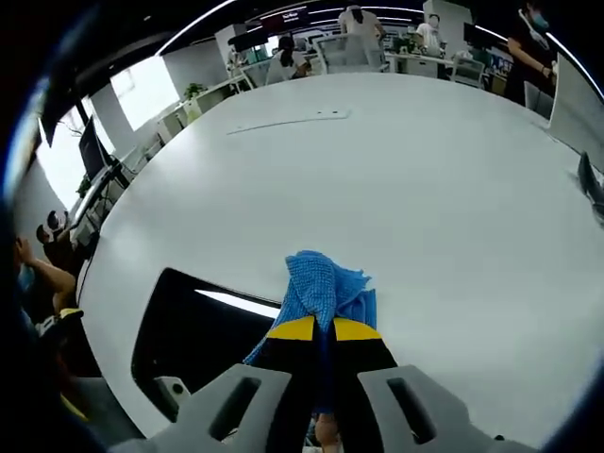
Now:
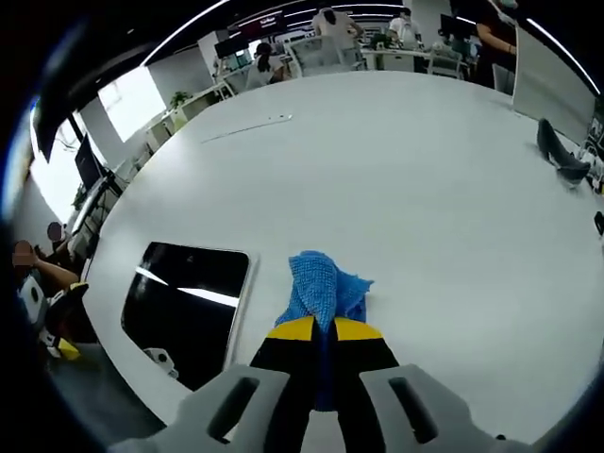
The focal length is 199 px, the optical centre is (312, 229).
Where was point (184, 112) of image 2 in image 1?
[198, 104]
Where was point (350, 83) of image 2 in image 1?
[397, 86]
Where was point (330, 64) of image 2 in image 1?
[356, 64]
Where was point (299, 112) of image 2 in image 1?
[355, 112]
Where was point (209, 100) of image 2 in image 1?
[224, 93]
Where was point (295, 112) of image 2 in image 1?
[350, 111]
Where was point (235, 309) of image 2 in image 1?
hidden
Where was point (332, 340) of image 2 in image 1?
on the gripper
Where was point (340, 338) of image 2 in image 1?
on the gripper
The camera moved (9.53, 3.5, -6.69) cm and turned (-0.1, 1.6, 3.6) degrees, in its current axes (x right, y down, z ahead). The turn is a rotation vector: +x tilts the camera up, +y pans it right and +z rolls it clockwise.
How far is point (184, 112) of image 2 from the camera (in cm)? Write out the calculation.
Same point in image 1: (198, 104)
Lens distortion: too large to triangulate
Estimated depth ≈ 266.7 cm
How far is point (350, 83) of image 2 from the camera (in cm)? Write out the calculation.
Same point in image 1: (397, 86)
Lens distortion: too large to triangulate
Estimated depth ≈ 54.6 cm
